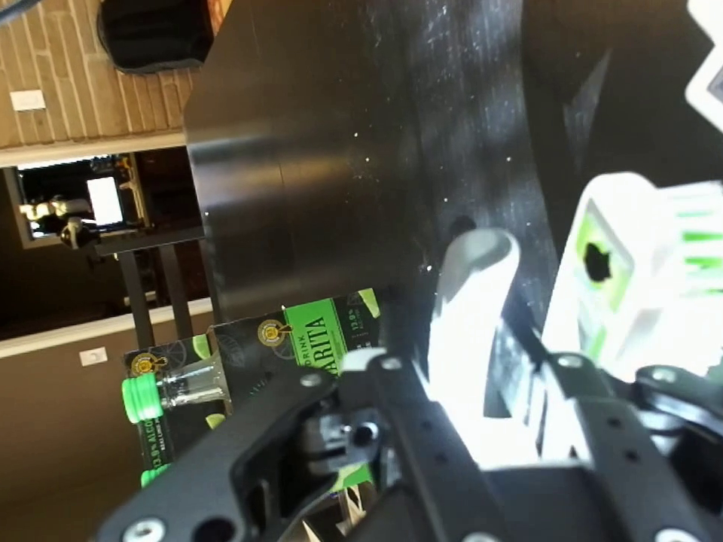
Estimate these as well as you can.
<question>How much is the distance from the surface at column 434, row 80 to the surface at column 629, row 287? Tell me briefly.</question>
<answer>Straight line: 5.2 in.</answer>
<question>How much distance separates the camera from the surface at column 248, row 165? Tell me briefly.</question>
<answer>It's 27.8 in away.</answer>
<question>How far into the scene is the surface at column 629, row 287, counting from the camera? Tell me briefly.</question>
<answer>It's about 6.8 in away.</answer>
<question>Distance from the surface at column 468, row 473 to the surface at column 6, row 53? Tell me briefly.</question>
<answer>Roughly 114.8 in in a straight line.</answer>
